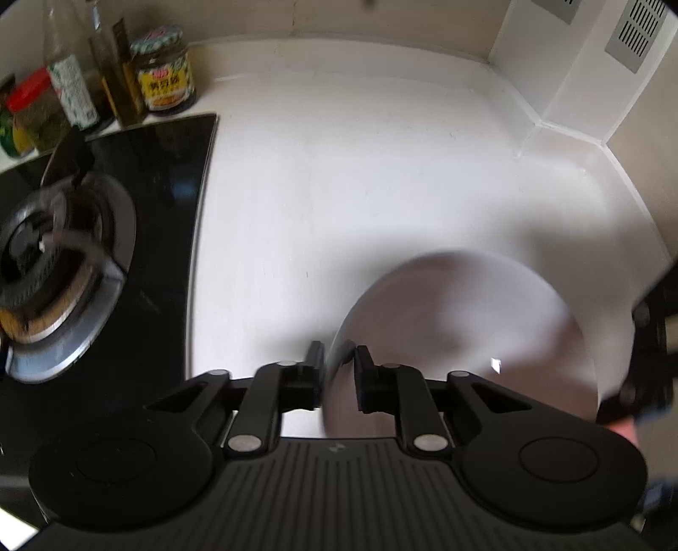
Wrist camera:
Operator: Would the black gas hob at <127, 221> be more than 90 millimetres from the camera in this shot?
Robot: Yes
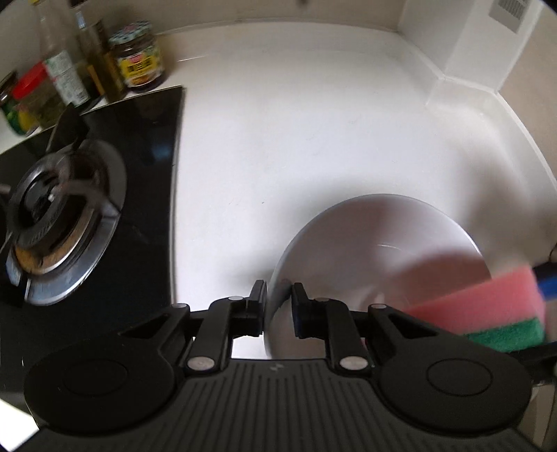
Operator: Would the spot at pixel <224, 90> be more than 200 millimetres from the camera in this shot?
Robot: Yes
